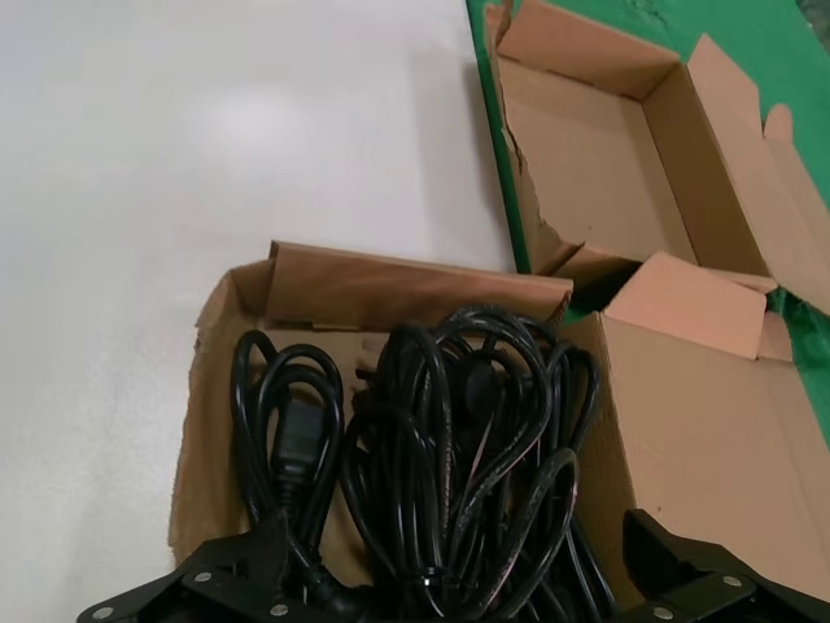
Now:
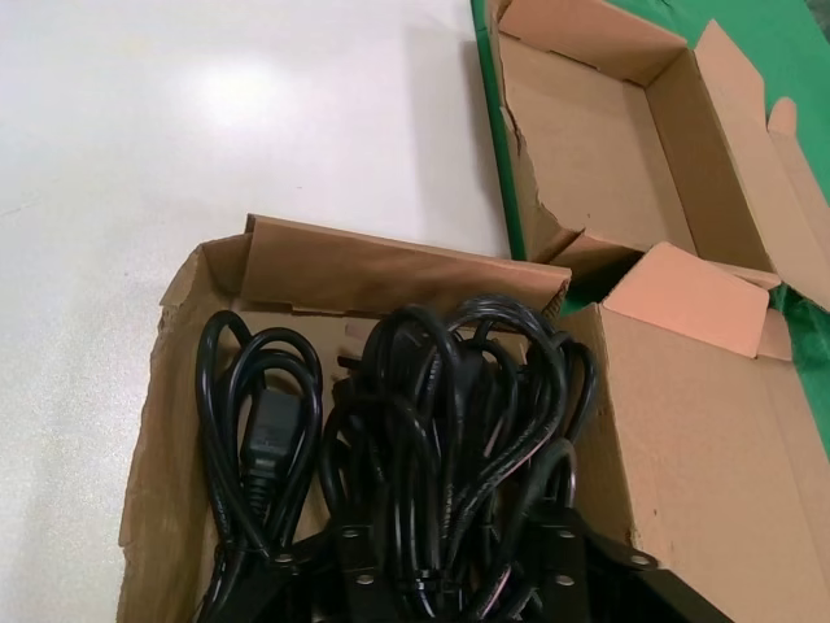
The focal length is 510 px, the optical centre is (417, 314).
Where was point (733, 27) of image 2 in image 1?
[727, 37]
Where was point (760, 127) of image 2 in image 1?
[756, 134]
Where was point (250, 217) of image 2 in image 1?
[274, 243]
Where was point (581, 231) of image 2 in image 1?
[581, 245]
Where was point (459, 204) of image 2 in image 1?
[465, 221]
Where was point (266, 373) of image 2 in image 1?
[290, 386]
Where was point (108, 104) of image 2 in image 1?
[138, 141]
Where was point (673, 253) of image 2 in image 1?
[670, 263]
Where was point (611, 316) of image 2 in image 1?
[612, 323]
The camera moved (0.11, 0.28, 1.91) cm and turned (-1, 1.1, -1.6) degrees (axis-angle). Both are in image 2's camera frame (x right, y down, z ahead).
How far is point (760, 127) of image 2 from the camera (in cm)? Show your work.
Match in image 1: (756, 134)
Lens distortion: small
Corrected for the turn = (756, 134) rotated by (1, -1.1, 1.6) degrees = (749, 136)
Disparity in x = 749 - 760 = -11 px
Pixels from centre = 749 - 417 = 332 px
Depth = (focal length × move right - pixels from centre × move ahead) / disparity = (510 × 0.11 - 332 × 1.91) / (-11) = (56.1 - 634.12) / (-11) = -578.02 / (-11) = 52.5 cm
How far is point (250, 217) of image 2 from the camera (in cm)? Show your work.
Match in image 1: (274, 243)
Lens distortion: small
Corrected for the turn = (274, 243) rotated by (1, -1.1, 1.6) degrees = (265, 229)
Disparity in x = 265 - 250 = 15 px
Pixels from centre = 265 - 417 = -152 px
Depth = (focal length × move right - pixels from centre × move ahead) / disparity = (510 × 0.11 - (-152) × 1.91) / 15 = (56.1 - (-290.32)) / 15 = 346.42 / 15 = 23.1 cm
